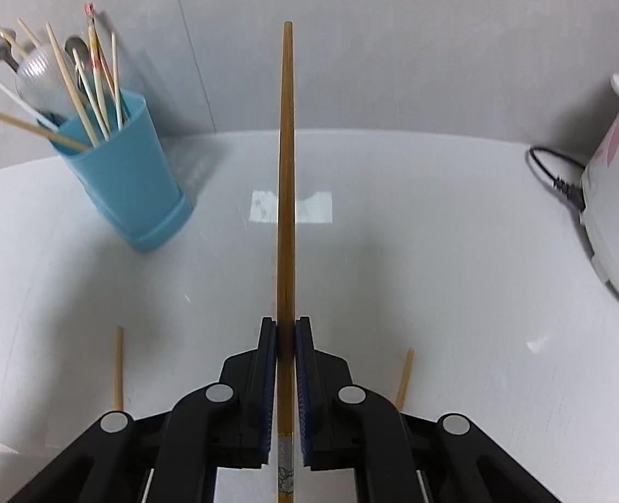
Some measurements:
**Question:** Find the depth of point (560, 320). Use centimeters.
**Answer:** 25.4 centimeters

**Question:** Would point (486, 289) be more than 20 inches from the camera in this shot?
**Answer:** no

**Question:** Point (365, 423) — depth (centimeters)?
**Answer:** 7.0 centimeters

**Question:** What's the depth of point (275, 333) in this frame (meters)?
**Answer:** 0.114 meters

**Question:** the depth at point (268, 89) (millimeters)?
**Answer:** 334 millimeters

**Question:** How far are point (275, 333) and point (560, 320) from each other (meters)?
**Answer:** 0.295 meters

